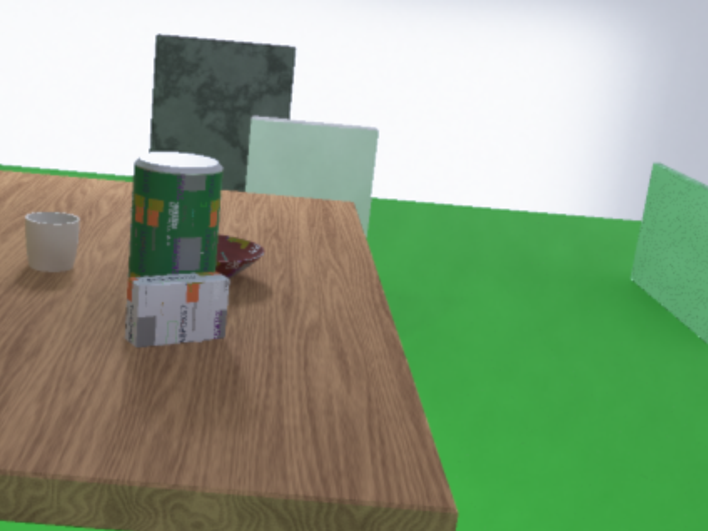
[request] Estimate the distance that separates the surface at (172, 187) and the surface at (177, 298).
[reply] about 7.9 cm
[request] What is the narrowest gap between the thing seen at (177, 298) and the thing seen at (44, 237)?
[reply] about 17.1 cm
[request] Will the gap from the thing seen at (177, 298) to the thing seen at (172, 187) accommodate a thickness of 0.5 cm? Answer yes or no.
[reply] yes
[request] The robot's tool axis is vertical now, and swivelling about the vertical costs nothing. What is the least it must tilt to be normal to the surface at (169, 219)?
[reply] about 90°
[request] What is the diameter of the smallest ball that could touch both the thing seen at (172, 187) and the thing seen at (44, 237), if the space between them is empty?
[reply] about 10.3 cm
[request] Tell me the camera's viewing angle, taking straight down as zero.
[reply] about 75°
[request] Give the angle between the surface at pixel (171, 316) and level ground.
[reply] about 90°
